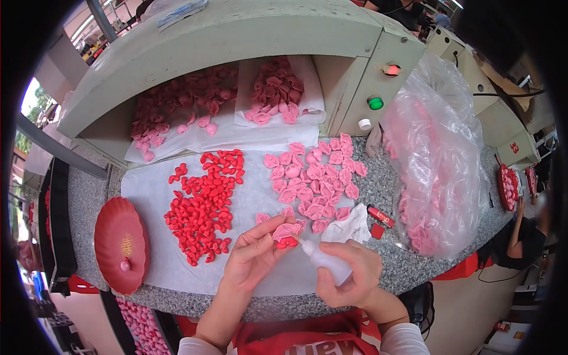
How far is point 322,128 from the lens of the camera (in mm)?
391

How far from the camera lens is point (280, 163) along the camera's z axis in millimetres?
372

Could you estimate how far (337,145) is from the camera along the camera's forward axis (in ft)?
1.258

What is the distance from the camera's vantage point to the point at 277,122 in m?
0.389

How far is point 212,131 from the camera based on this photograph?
0.374m

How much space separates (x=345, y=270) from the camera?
0.176 m

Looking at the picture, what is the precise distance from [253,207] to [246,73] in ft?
1.159

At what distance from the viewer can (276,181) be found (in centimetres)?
36.5

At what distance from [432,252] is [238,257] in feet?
1.362

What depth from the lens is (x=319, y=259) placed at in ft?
0.630

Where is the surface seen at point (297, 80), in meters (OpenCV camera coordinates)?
(0.028, -0.276, 0.387)

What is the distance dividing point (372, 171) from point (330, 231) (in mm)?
173

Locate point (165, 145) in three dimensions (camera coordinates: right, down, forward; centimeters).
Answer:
(-30.5, -11.7, 37.3)

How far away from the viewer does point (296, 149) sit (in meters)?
0.382

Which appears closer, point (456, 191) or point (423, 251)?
point (456, 191)

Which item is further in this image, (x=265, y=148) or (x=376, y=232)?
(x=265, y=148)

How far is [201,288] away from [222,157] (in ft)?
0.948

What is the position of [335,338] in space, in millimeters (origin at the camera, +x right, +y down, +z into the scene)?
(82, 246, 222)

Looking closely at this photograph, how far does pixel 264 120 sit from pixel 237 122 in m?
0.063

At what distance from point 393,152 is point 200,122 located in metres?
0.472
